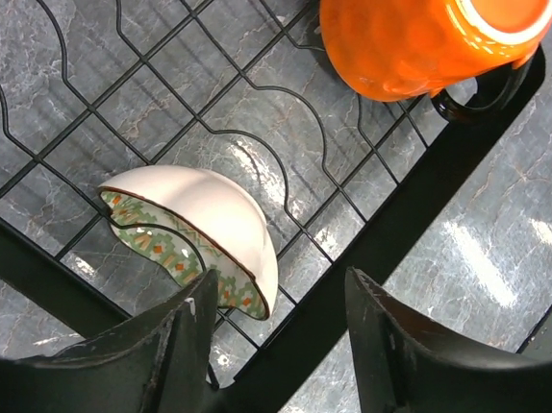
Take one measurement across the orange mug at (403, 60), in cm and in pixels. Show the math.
Physical size ≈ 10.0 cm
Opposite edges: (331, 60), (529, 60)
Size in the image = 529 - 331 = 198 px
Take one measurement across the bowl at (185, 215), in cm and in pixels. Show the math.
Physical size ≈ 8.4 cm
Opposite edges: (124, 172), (277, 285)
Size in the image = sqrt((277 - 124)^2 + (285 - 172)^2) = 190 px
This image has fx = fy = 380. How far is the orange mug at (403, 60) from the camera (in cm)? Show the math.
Depth = focal length * physical size / size in the image = 380 * 10.0 / 198 = 19.2 cm
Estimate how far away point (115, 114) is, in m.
0.21
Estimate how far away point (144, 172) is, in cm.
16.2
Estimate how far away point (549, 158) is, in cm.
35.0
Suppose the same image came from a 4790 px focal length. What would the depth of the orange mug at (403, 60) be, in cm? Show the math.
Depth = focal length * physical size / size in the image = 4790 * 10.0 / 198 = 241.9 cm
